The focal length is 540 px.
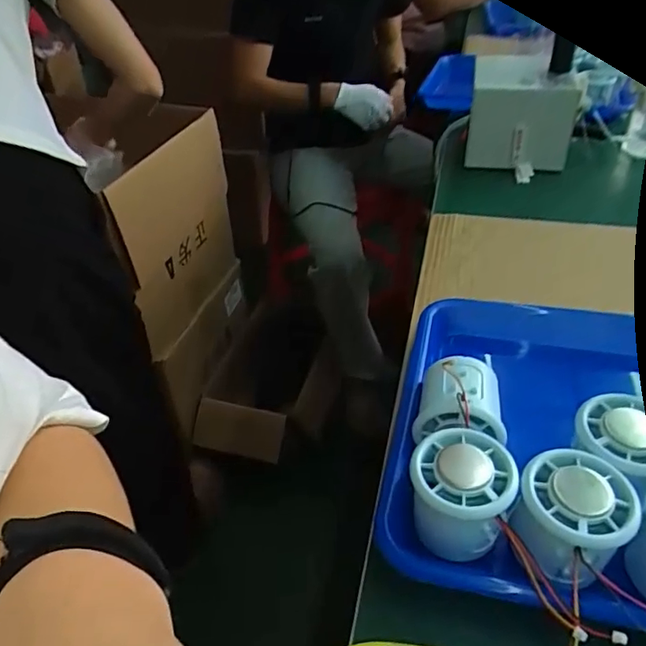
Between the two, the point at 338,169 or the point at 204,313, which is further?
the point at 338,169

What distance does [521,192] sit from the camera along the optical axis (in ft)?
2.249

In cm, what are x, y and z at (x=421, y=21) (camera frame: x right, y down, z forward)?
(26.6, -81.7, 146.7)

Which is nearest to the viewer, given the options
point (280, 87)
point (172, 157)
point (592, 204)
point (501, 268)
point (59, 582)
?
point (59, 582)

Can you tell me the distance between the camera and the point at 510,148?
68.4 centimetres

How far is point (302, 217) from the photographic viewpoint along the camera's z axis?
1185mm

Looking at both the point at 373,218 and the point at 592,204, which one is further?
the point at 373,218

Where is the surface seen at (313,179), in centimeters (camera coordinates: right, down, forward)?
(-2.3, -33.5, 126.0)

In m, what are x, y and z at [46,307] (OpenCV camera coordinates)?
(-0.302, -0.017, 0.590)

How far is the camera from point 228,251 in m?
1.163

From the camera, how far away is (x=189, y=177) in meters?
0.960

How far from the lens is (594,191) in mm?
657

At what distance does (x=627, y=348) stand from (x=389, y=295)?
0.859 metres

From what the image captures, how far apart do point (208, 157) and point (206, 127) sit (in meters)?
0.056

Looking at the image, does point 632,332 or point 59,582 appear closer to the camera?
point 59,582

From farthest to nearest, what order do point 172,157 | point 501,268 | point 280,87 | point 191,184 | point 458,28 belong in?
point 458,28 > point 280,87 > point 191,184 > point 172,157 > point 501,268

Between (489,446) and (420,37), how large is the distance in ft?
5.100

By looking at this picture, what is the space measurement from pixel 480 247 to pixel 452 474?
12.66 inches

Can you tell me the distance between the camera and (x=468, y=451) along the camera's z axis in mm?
304

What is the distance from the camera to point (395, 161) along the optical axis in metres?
1.348

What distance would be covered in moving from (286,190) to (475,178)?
0.701 meters

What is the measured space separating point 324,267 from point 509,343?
83.0 cm

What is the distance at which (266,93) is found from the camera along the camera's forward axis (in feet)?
3.694
